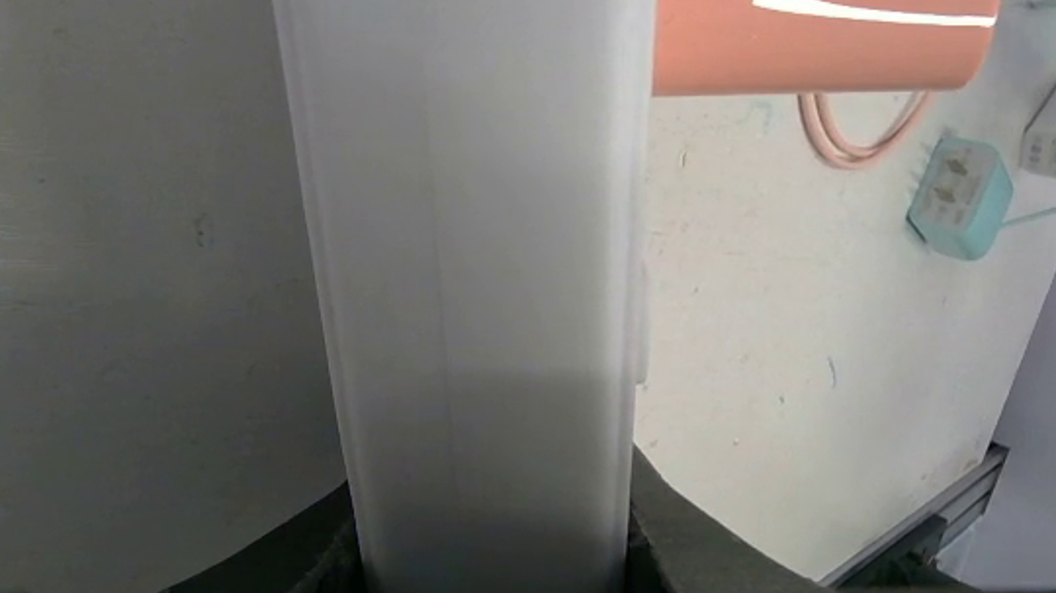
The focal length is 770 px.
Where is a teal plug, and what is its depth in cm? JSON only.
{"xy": [959, 210], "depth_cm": 32.3}
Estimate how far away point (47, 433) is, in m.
0.11
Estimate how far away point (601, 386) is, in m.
0.07
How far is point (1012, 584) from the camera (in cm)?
72.8
